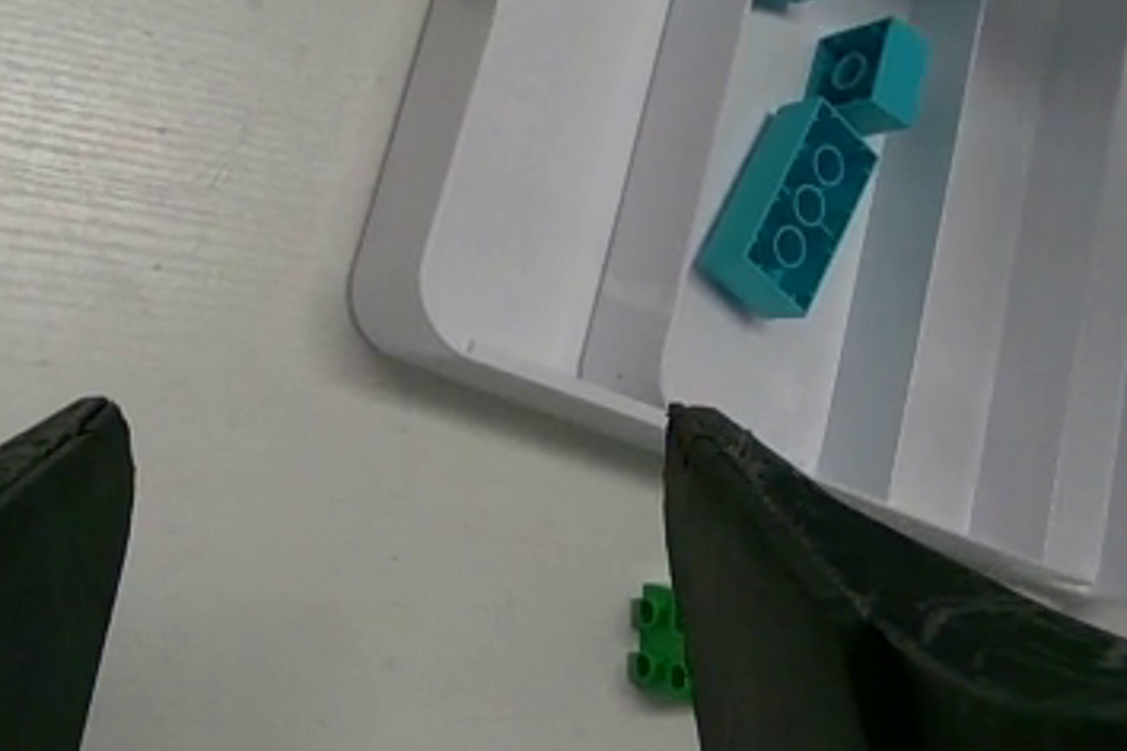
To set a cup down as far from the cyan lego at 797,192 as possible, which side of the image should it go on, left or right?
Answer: left
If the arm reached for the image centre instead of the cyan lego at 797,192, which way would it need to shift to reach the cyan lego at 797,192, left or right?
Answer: right
